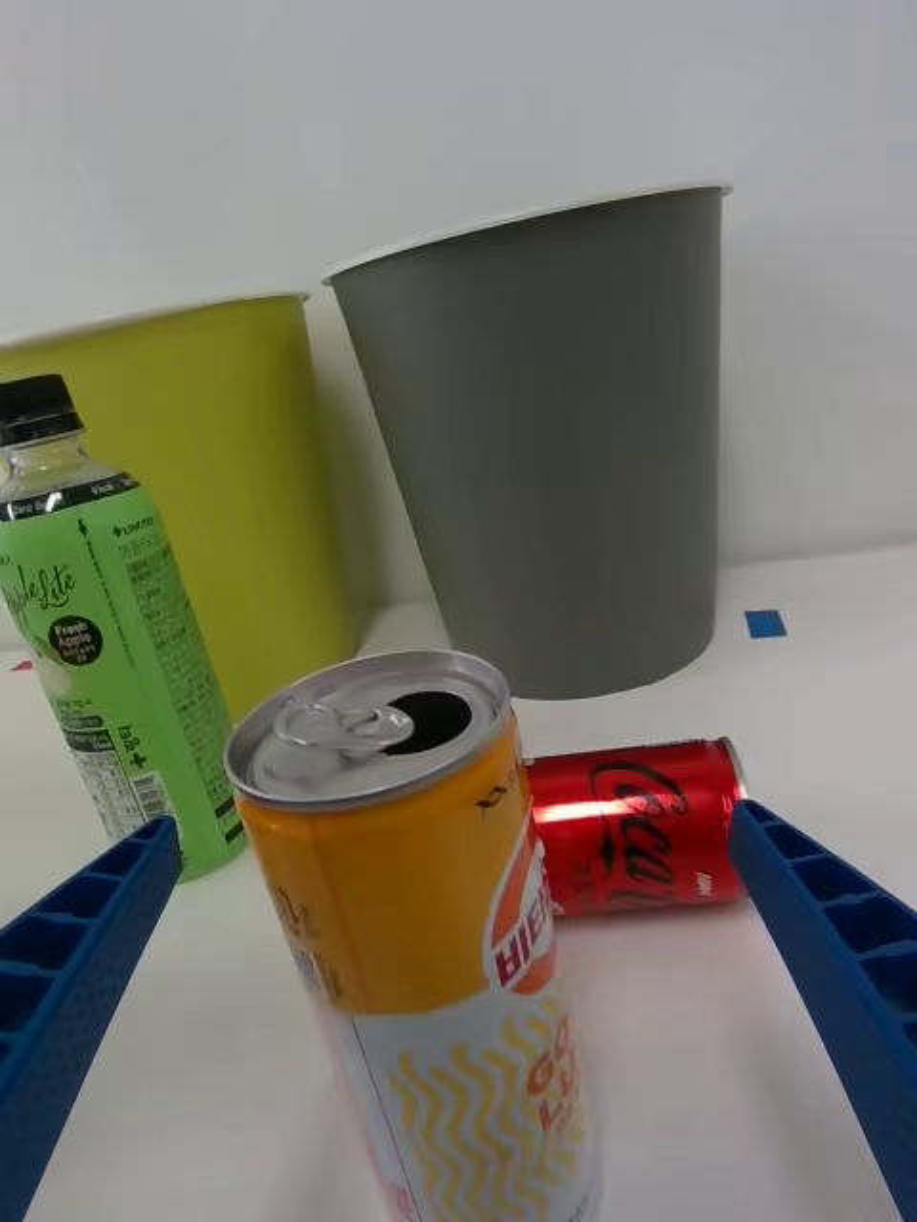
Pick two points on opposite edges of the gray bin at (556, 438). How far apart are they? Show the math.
Physical size ~ 22.8 cm
Edge pixels: (523, 219), (627, 688)
Size in the image = sqrt((627 - 523)**2 + (688 - 219)**2) = 480 px
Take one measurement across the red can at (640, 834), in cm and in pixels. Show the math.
Physical size ~ 5.2 cm
Edge pixels: (632, 749), (649, 912)
Size in the image = sqrt((649 - 632)**2 + (912 - 749)**2) = 164 px
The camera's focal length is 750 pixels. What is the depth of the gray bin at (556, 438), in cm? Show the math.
Depth = focal length * physical size / size in the image = 750 * 22.8 / 480 = 35.6 cm
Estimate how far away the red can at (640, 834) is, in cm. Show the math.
Depth = focal length * physical size / size in the image = 750 * 5.2 / 164 = 23.8 cm
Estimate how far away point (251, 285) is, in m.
0.491
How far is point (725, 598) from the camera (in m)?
0.477
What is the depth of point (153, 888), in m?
0.137
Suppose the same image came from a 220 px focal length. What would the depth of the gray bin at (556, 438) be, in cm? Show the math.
Depth = focal length * physical size / size in the image = 220 * 22.8 / 480 = 10.4 cm
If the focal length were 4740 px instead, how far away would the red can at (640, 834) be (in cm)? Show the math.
Depth = focal length * physical size / size in the image = 4740 * 5.2 / 164 = 150.3 cm
